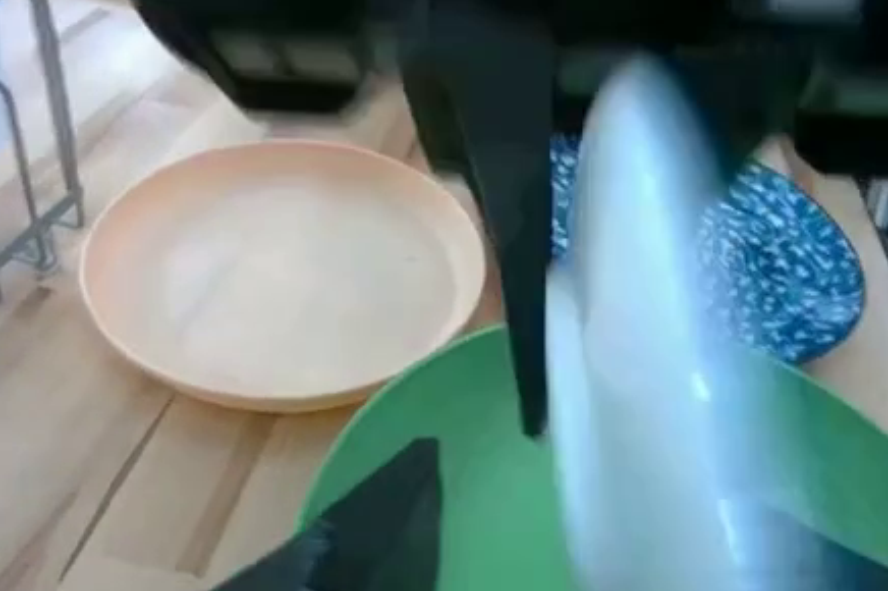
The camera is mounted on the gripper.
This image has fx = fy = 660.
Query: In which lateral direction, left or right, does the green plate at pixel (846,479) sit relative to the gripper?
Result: Right, I think.
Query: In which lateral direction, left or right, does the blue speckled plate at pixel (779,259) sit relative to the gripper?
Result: Right, I think.
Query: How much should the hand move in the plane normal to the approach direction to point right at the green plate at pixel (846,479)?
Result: Move 15 cm right and 9 cm down.
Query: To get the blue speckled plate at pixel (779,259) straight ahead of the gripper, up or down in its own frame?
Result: You'd move down.
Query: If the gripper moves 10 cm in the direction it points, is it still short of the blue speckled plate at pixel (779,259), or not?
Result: yes
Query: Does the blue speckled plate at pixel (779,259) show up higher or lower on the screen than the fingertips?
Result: In the photo, the blue speckled plate at pixel (779,259) appears higher than the fingertips.
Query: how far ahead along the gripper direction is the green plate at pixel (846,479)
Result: Around 15 cm to go.
